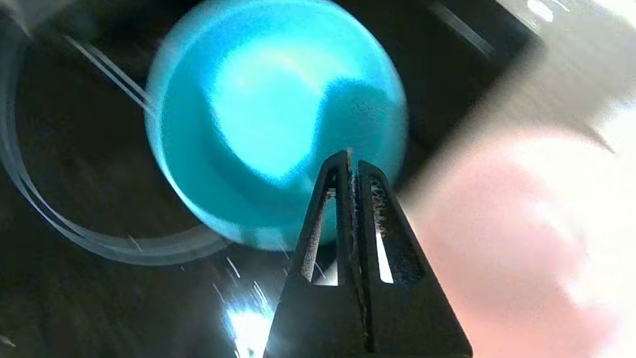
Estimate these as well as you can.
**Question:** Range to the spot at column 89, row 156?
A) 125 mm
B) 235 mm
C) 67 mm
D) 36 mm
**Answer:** B) 235 mm

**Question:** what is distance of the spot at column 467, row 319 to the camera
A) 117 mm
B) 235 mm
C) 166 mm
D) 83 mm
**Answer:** B) 235 mm

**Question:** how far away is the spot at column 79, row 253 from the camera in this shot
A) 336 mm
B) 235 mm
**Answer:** B) 235 mm

